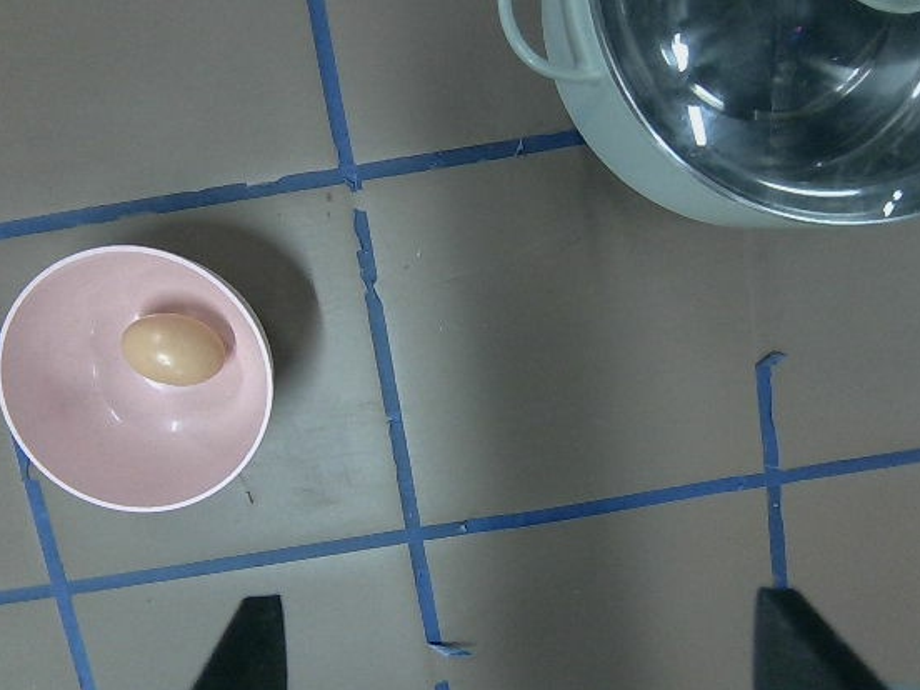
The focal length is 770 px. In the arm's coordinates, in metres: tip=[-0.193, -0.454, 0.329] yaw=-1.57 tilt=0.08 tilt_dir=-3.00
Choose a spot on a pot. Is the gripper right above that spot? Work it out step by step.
Pot: at (650, 184)
Where the gripper would land: (468, 330)
Offset right in the picture ≈ 0.087 m
Offset up in the picture ≈ 0.089 m
Picture right, in the arm's axes = (cos(yaw), sin(yaw)) = (cos(-1.57), sin(-1.57)) = (0.001, -1.000)
Picture up, in the arm's axes = (-sin(yaw), cos(yaw)) = (1.000, 0.001)
Move = offset right * picture right + offset up * picture up = 0.087 * (0.001, -1.000) + 0.089 * (1.000, 0.001) = (0.089, -0.087) m
New position = tip + move = (-0.193, -0.454) + (0.089, -0.087) = (-0.104, -0.541) m
Distance to move = sqrt(0.089^2 + (-0.087)^2) = 0.124 m
Lined up (within 0.02 m)? 0.124 >= 0.02, so no
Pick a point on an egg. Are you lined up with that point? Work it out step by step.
Egg: at (175, 349)
Where the gripper would land: (468, 330)
Offset right in the picture ≈ -0.172 m
Offset up in the picture ≈ -0.004 m
Picture right, in the arm's axes = (cos(yaw), sin(yaw)) = (cos(-1.57), sin(-1.57)) = (0.001, -1.000)
Picture up, in the arm's axes = (-sin(yaw), cos(yaw)) = (1.000, 0.001)
Move = offset right * picture right + offset up * picture up = -0.172 * (0.001, -1.000) + (-0.004) * (1.000, 0.001) = (-0.004, 0.172) m
New position = tip + move = (-0.193, -0.454) + (-0.004, 0.172) = (-0.197, -0.282) m
Distance to move = sqrt((-0.004)^2 + 0.172^2) = 0.172 m
Lined up (within 0.02 m)? 0.172 >= 0.02, so no
